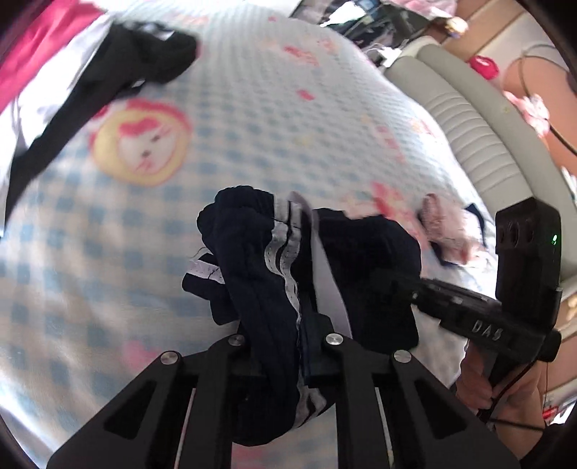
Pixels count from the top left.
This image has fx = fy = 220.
How far is point (455, 264) from me, looking through this camera? Reply in plain English.
As far as I can tell, point (455, 264) is 32.1 centimeters from the camera.
What's the spatial distance between point (305, 358) and point (455, 264)? Reply in plain English.
The segment joining point (305, 358) and point (455, 264) has a length of 39.8 centimeters.
Checking: how far is point (392, 143) from my camera right now? Reply in plain English.
Point (392, 143) lies at roughly 46.0 centimeters from the camera.
Which sits further from the lens, point (379, 83) or point (258, 55)? Reply in plain English.
When point (258, 55) and point (379, 83) are compared by camera distance, the farther is point (379, 83).
Need depth of point (294, 353) from the camera. Reply in plain English.
Looking through the camera, point (294, 353) is about 8.3 centimeters away.
